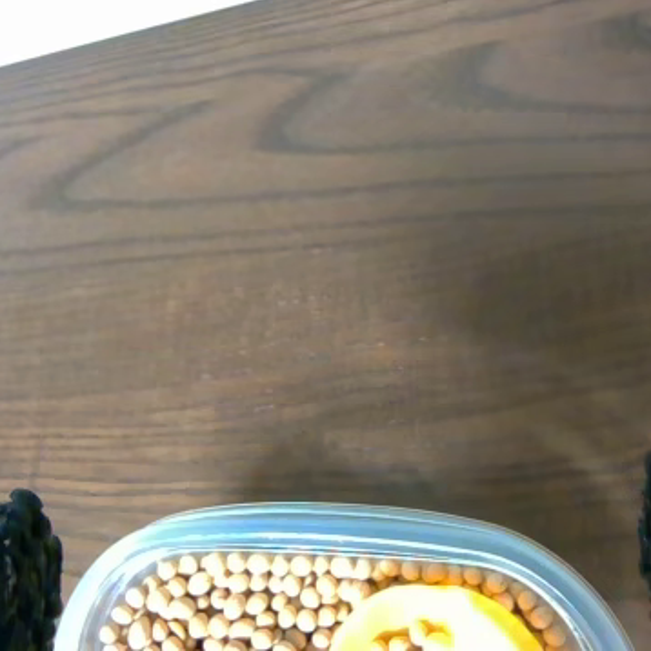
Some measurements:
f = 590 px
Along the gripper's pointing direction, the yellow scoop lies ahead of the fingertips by 40 mm.
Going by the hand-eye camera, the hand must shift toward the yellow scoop down.
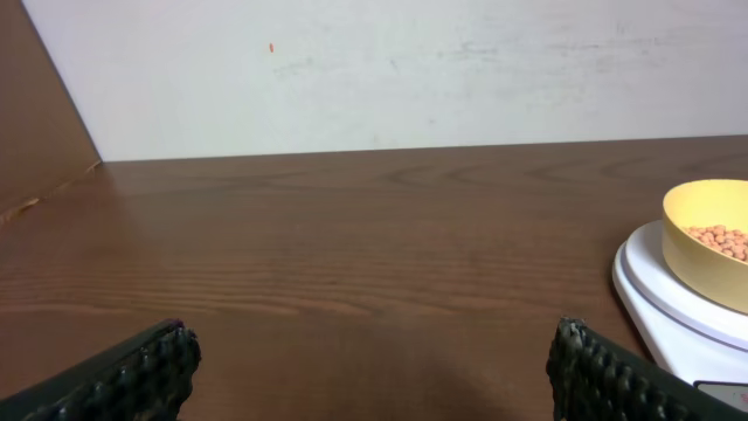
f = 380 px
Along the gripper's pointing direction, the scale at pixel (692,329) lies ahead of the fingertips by 121 mm.
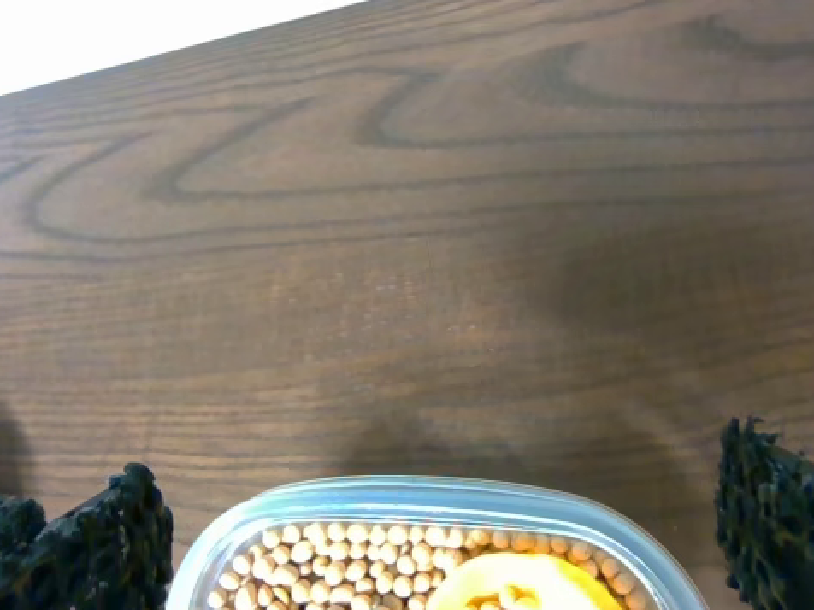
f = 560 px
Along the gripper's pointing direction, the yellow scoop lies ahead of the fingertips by 43 mm.
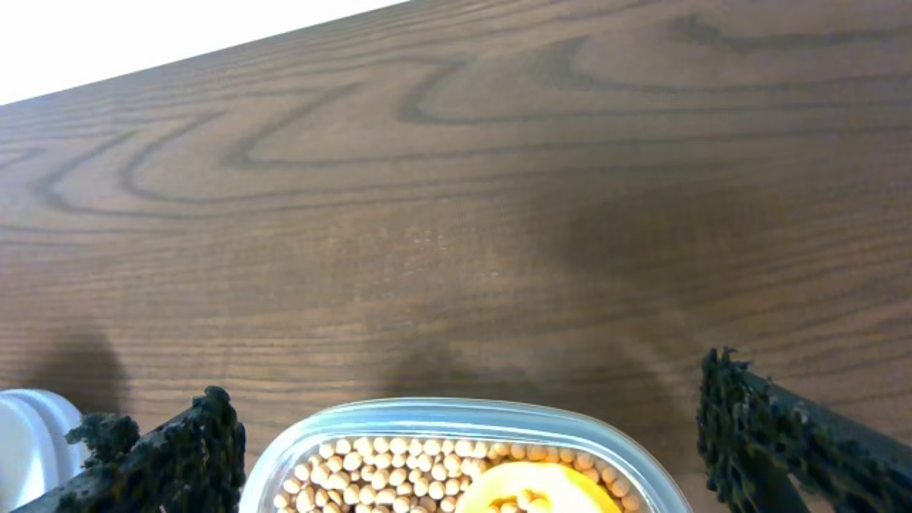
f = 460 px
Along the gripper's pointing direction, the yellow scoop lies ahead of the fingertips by 41 mm.
